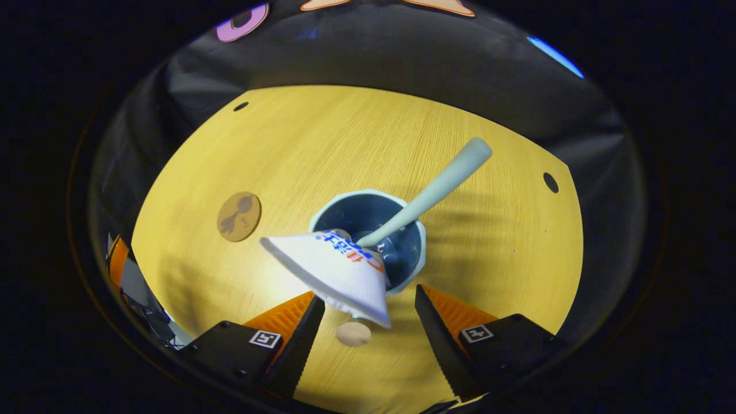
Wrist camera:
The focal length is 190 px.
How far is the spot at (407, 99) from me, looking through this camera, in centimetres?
35.3

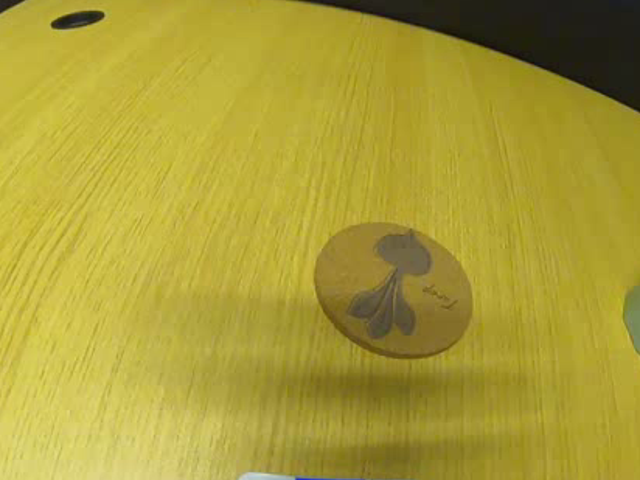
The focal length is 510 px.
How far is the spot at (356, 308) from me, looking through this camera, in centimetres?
22.2

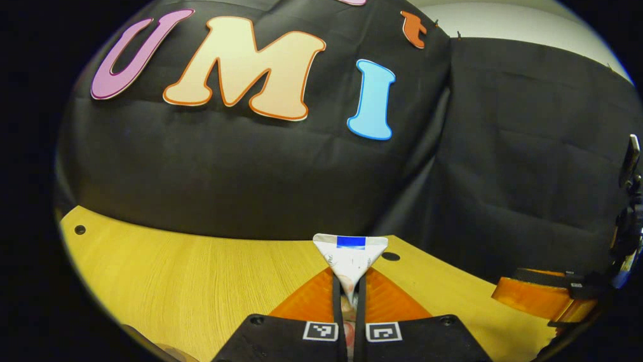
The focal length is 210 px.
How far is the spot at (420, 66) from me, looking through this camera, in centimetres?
57.6

